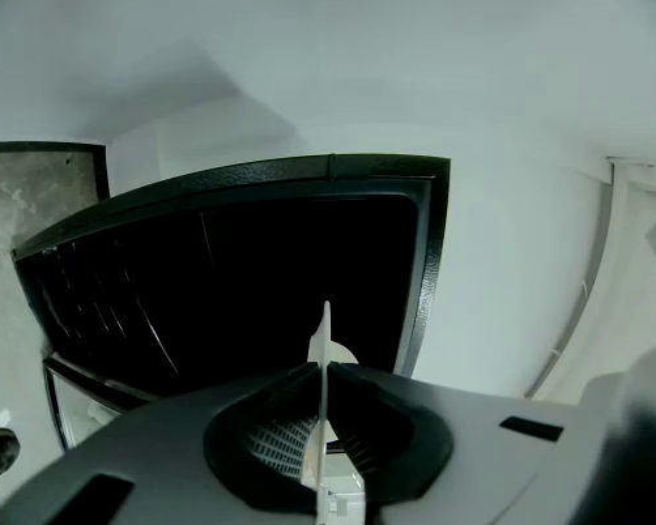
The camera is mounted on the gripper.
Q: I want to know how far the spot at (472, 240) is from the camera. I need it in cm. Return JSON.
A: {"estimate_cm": 66.8}
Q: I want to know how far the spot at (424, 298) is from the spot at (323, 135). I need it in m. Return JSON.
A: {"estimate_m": 0.529}
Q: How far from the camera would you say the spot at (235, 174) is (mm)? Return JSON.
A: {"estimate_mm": 142}
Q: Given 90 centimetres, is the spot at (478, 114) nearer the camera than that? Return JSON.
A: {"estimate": true}
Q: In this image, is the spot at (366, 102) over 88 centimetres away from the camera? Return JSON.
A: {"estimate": false}
